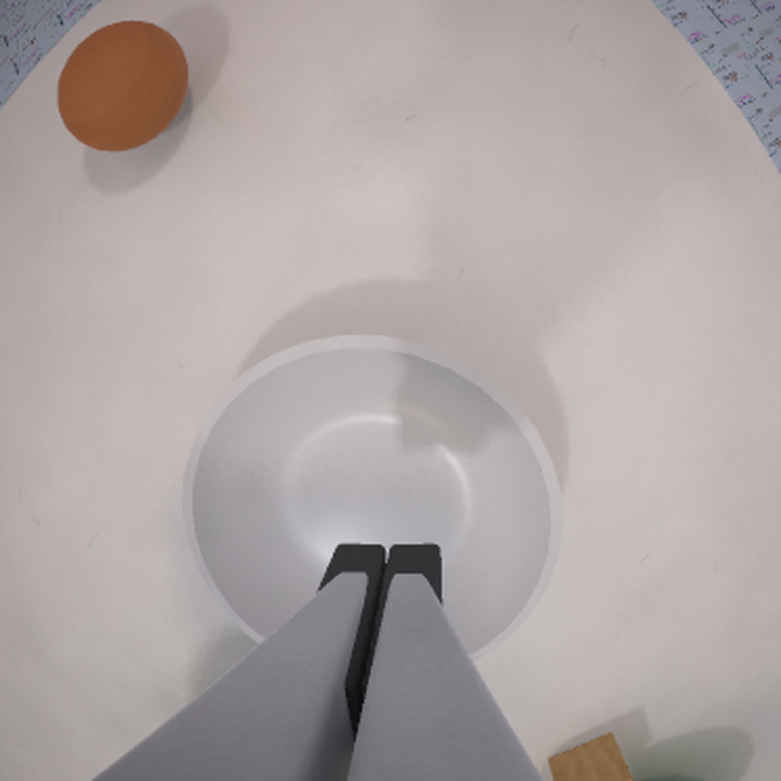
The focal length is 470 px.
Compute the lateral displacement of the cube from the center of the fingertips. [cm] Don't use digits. Seven centimetres to the right.
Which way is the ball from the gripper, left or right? Left.
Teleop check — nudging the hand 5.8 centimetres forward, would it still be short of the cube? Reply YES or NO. NO.
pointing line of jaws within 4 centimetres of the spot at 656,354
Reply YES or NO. NO.
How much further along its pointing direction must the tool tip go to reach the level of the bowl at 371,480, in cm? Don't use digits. Four centimetres.
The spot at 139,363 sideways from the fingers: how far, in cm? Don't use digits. Eight centimetres to the left.
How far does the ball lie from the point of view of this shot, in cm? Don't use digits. Eight centimetres.
